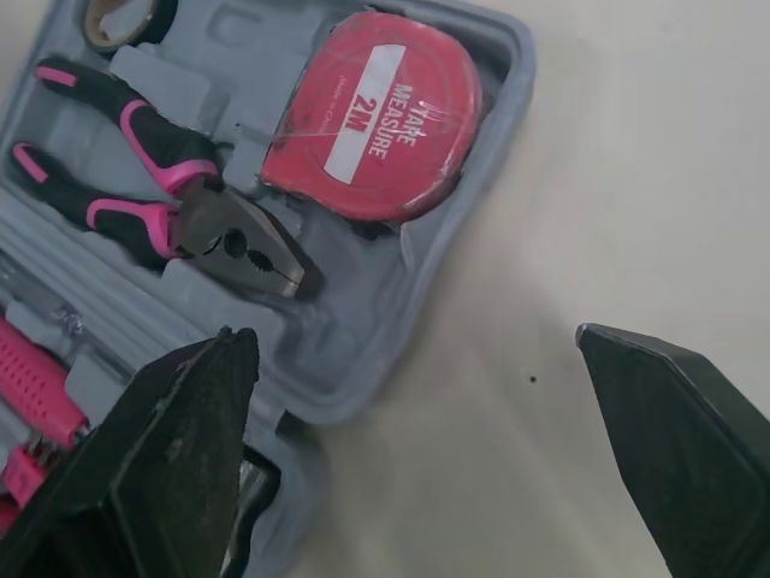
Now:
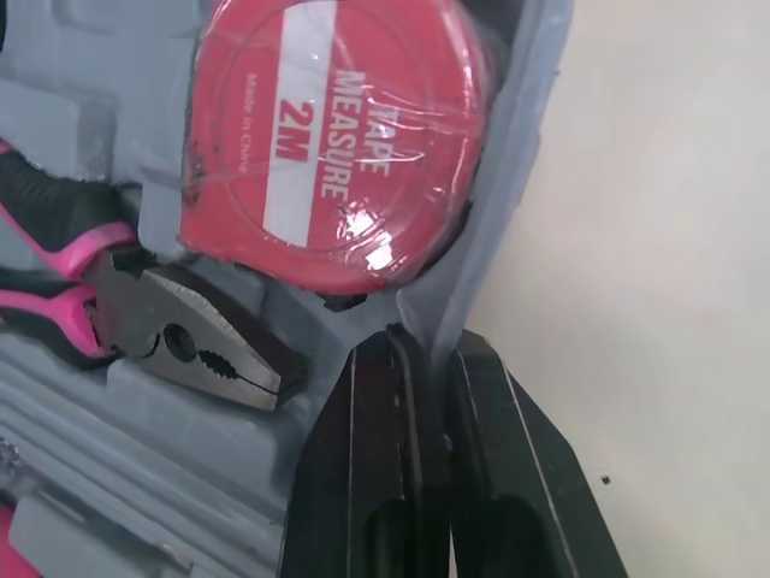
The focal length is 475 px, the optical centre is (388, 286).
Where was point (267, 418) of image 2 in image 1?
[283, 311]
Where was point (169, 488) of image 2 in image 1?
hidden
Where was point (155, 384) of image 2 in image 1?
[199, 277]
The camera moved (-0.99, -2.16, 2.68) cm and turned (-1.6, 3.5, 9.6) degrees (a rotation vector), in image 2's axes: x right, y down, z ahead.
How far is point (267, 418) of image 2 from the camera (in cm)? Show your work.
Match in image 1: (283, 311)
Lens distortion: small
Corrected for the turn = (283, 311) rotated by (1.6, -3.5, -9.6) degrees = (257, 318)
Disparity in y = 318 − 418 = -100 px
Pixels from centre = 318 − 286 = 32 px
Depth = (focal length × move down − pixels from centre × move ahead) / disparity = (475 × (-2.16) − 32 × 2.68) / (-100) = (-1026 − 85.76) / (-100) = -1111.76 / (-100) = 11.1 cm
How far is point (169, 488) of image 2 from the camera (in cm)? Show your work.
Match in image 1: hidden, so can't triangulate
Depth ≈ 11.6 cm
